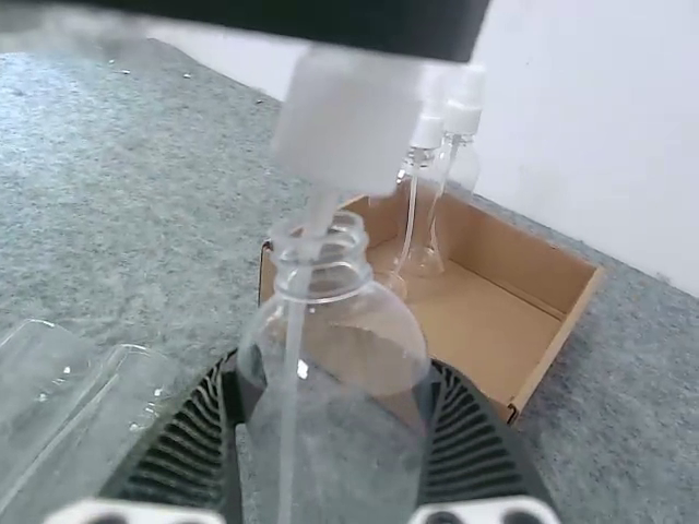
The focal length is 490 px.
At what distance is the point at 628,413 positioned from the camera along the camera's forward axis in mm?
304

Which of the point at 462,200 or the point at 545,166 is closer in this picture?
the point at 462,200

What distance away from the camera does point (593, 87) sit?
1.391 ft

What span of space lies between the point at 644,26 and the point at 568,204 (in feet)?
0.52

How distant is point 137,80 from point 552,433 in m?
0.58

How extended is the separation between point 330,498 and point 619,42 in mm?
426

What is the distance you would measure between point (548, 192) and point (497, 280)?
0.15 m

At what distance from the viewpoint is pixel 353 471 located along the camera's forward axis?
0.12m

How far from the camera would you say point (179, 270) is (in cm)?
32.8

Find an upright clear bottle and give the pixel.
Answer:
(333, 348)

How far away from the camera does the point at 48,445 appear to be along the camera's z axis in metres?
0.22

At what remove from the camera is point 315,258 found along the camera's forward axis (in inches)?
4.10

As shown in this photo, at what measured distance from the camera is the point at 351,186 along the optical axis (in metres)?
0.10

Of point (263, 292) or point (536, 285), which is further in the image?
point (536, 285)

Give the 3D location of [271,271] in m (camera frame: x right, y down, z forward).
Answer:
(-0.050, 0.005, 0.281)

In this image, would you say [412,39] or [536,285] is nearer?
[412,39]

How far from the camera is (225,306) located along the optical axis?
1.013 ft

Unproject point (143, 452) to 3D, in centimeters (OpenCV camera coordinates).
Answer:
(-3.9, 3.4, 8.8)
